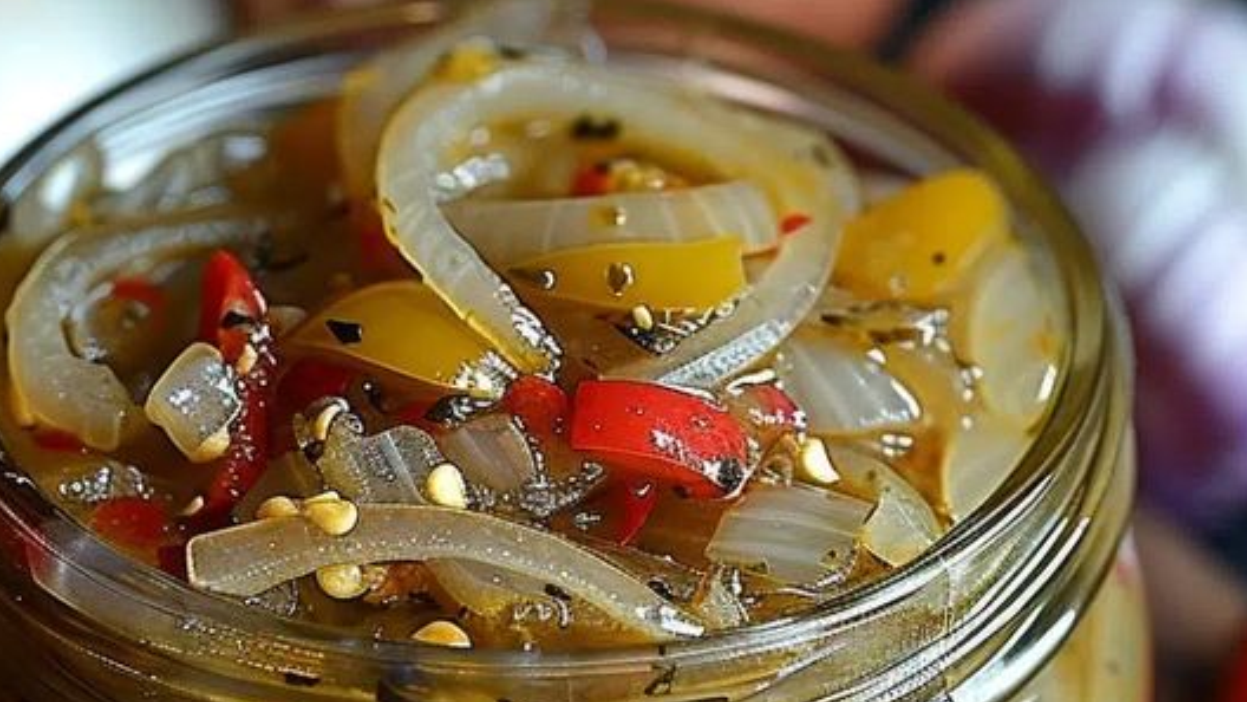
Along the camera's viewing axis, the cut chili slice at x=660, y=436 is 221 mm out.
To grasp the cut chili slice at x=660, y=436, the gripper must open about 6 mm.
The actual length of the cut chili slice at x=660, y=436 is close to 11 mm.
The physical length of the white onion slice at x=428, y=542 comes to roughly 31 mm.
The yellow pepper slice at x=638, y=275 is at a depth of 231 mm.
